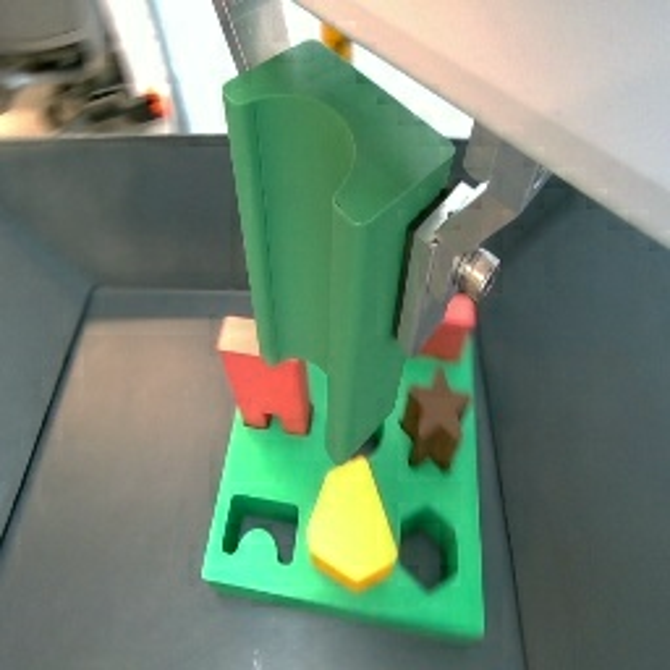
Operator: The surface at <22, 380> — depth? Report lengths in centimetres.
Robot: 44.4 cm
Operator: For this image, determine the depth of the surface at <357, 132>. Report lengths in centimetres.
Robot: 11.3 cm
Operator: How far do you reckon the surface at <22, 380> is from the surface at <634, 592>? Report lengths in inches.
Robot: 23.2 in
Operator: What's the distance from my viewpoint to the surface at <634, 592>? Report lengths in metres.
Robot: 0.298 m
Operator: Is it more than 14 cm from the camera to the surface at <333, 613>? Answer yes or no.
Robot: yes
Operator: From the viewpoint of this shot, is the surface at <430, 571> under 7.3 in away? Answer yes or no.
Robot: no
